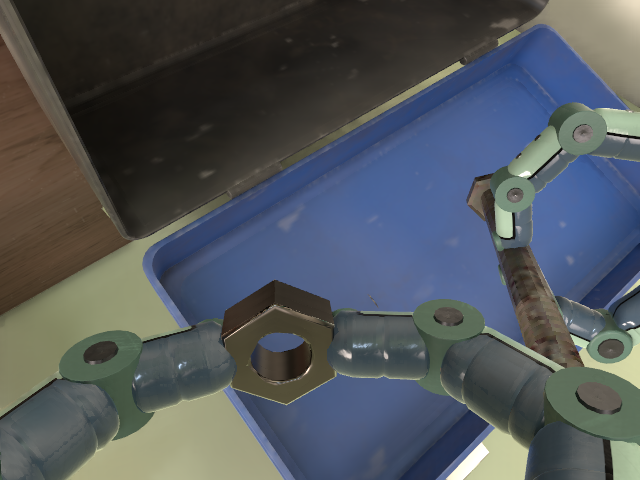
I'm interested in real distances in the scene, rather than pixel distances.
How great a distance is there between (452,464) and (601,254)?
0.805 ft

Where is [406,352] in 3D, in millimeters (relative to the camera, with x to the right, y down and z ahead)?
(13, 17, 73)

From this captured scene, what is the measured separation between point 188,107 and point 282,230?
0.108 metres

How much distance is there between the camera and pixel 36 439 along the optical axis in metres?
0.059

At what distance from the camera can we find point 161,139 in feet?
1.058

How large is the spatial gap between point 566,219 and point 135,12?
0.373 metres

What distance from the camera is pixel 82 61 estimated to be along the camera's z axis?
1.038 feet

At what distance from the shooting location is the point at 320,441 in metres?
0.320

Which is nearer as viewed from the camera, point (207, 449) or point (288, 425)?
point (288, 425)

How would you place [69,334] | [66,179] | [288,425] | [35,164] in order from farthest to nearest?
[69,334] > [66,179] > [35,164] > [288,425]

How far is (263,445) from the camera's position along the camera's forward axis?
265 mm

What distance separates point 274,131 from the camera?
1.097 ft

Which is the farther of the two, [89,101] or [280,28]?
[280,28]

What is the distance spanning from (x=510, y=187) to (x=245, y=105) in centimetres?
24.6

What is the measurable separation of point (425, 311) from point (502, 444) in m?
0.378

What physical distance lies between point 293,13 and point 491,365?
1.288ft

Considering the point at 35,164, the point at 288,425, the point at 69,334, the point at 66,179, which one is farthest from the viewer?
the point at 69,334

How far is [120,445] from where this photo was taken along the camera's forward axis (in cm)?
38.1

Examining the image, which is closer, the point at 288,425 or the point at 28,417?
the point at 28,417

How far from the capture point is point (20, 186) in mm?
354

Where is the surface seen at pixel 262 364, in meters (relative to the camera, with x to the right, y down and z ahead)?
(-0.009, 0.020, 0.080)

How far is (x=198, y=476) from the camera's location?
0.372 metres

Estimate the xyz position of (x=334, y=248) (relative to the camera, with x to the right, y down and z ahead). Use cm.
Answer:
(1.1, 0.6, 37.0)
